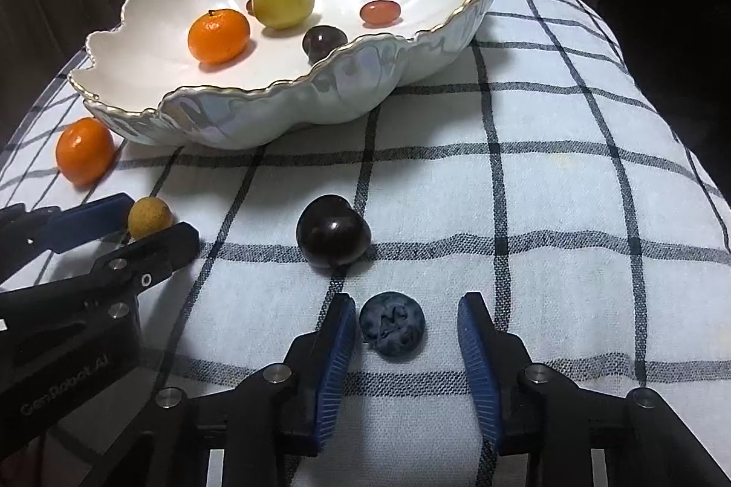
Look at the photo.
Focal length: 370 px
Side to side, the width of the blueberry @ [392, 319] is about 2 cm.
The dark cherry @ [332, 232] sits 13 cm from the camera.
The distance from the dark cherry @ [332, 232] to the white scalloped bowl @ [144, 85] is 19 cm.
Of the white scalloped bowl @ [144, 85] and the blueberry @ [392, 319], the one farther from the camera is the white scalloped bowl.
